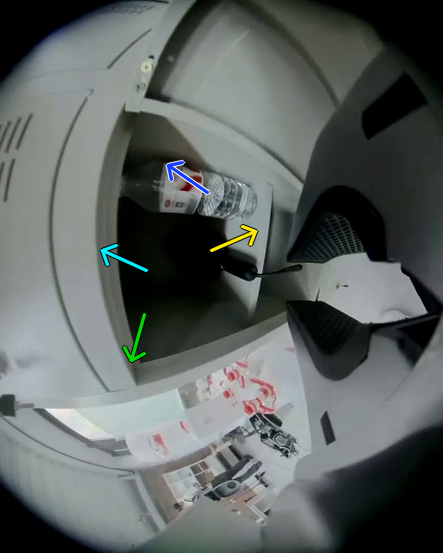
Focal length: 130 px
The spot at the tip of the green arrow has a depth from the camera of 4.0 in.
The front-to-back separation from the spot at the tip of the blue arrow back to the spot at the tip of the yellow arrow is 4.4 in.
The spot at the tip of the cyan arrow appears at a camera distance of 2.5 in.
